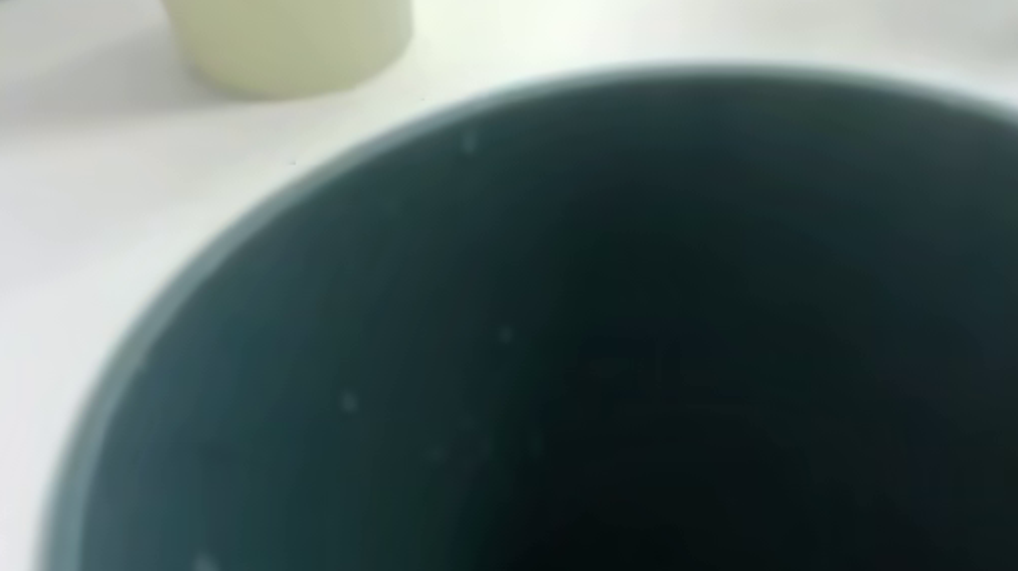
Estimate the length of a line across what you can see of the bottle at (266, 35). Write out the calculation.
Real size: about 6.2 cm
Endpoints: (178, 35), (409, 35)
Size in the image = 409 - 178 = 231 px
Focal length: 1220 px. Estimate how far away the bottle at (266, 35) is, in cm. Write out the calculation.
Depth = focal length * real size / size in the image = 1220 * 6.2 / 231 = 32.7 cm
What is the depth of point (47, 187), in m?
0.302
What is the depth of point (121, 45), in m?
0.361
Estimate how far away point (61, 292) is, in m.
0.270
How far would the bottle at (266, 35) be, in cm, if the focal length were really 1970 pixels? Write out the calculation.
Depth = focal length * real size / size in the image = 1970 * 6.2 / 231 = 52.9 cm
